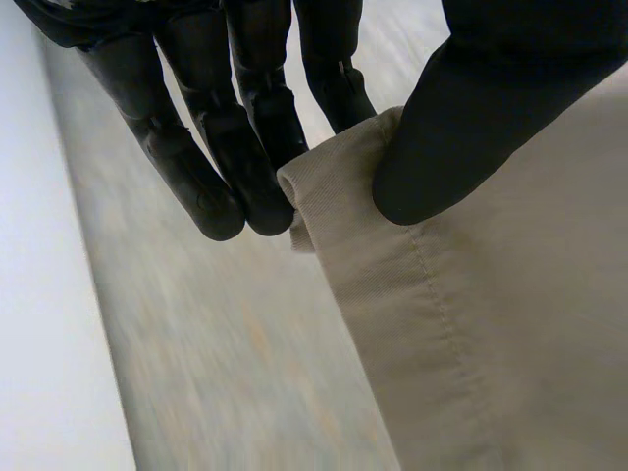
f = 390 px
What is the distance between the camera and the surface at 248,325 in millimetres? Roughly is fine. Number only. 547
How far is the surface at 185,394 from the surface at 314,398 in millimetres? Roughly is fine. Number only. 196
Determine the distance from the surface at 248,325 to the surface at 177,398. Answer in millimetres. Roughly is fine. Number only. 155
How far is the surface at 177,398 from where the picture was taken in millimetres? Roughly is fine. Number only. 559
